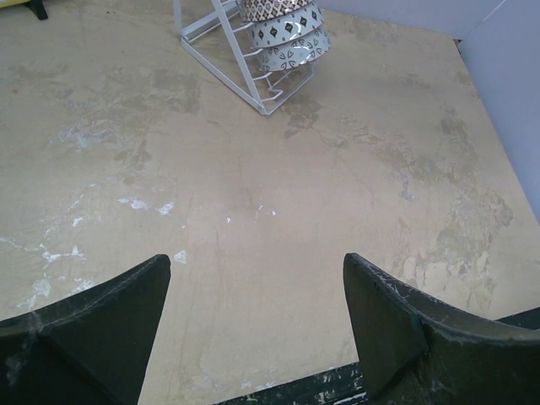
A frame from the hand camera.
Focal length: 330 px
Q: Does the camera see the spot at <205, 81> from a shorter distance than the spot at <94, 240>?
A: Nope
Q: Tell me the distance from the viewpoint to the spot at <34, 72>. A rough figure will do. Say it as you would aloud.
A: Four hundred fifty-one millimetres
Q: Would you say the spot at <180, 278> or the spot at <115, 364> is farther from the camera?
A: The spot at <180, 278>
